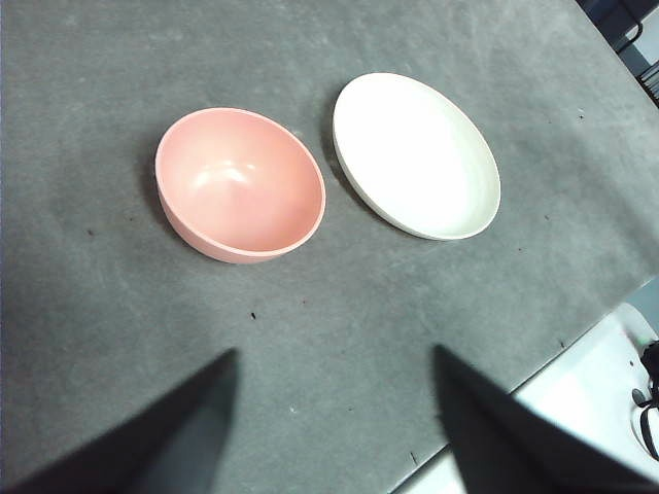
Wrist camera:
### Tell me the distance between the camera and point (x=425, y=23).
around 64.3 cm

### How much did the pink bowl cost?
I can't tell the price of the pink bowl from a photo.

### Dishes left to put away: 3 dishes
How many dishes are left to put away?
3 dishes

### Are the camera and point (x=442, y=461) more than 20 cm apart? Yes or no?
yes

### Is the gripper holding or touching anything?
No, the gripper doesn't appear to be holding or touching anything.

### Is the bowl seen at (x=240, y=184) nearer the camera than the plate seen at (x=416, y=152) is? Yes or no?
yes

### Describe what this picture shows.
A pink bowl and a white dish sit side by side on a dark grey surface, with blurry dark gripper fingers at the bottom edge.

### how far apart point (x=442, y=461) and the bowl seen at (x=240, y=184)
around 26.8 cm

